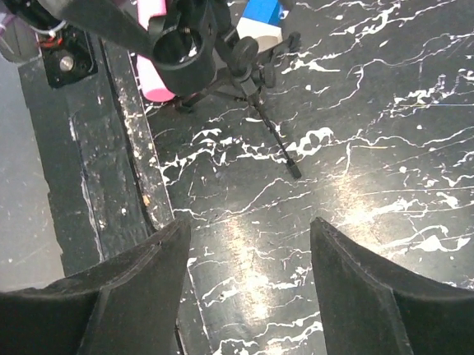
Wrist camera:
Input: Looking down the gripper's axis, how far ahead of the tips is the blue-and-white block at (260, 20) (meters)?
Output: The blue-and-white block at (260, 20): 0.281 m.
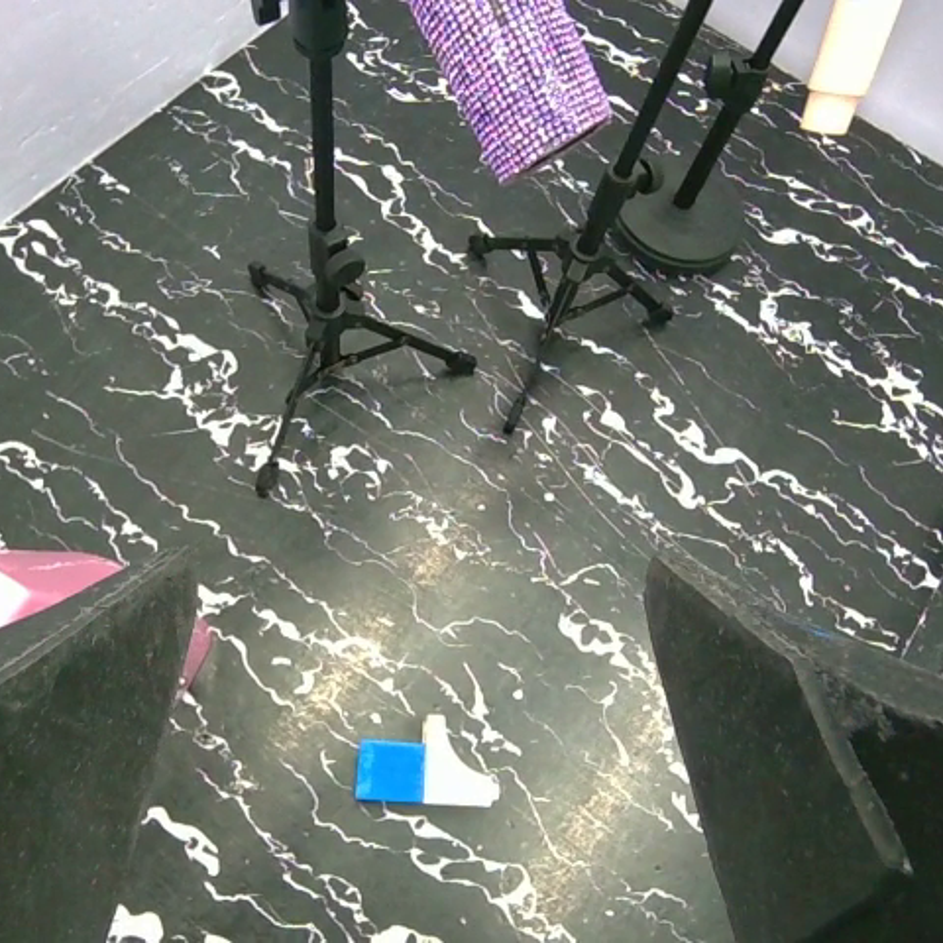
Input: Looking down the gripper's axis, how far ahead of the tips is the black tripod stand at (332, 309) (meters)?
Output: The black tripod stand at (332, 309): 0.297 m.
